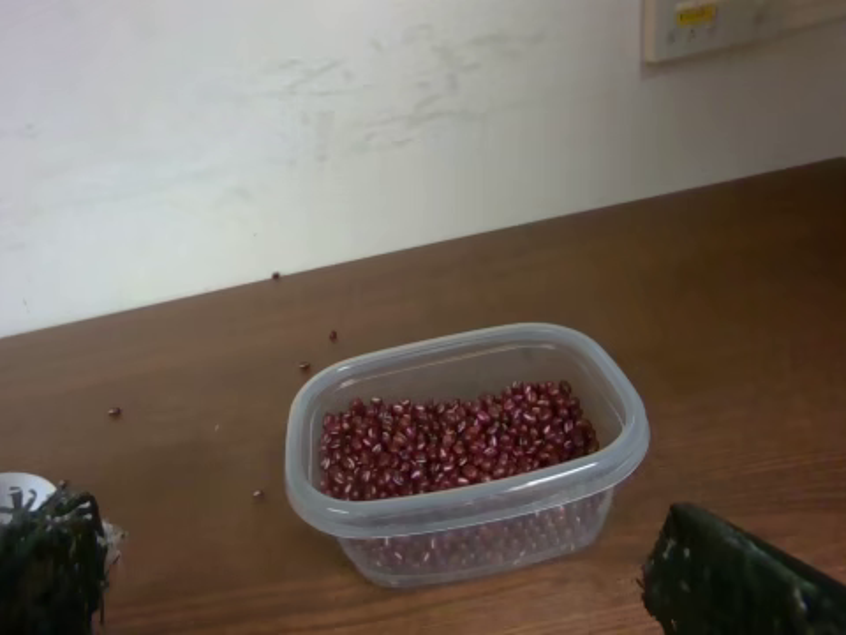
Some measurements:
[request] Point the gripper at the bowl seen at (x=480, y=530): going by the camera picture, up or down?
[A] up
[B] down
[reply] B
[request] Left of the end effector or right of it, where's the bowl seen at (x=480, y=530)?
[A] left
[B] right
[reply] B
[request] From this vantage point, how far off is the bowl seen at (x=480, y=530)?
[A] 82 mm
[B] 141 mm
[C] 244 mm
[reply] C
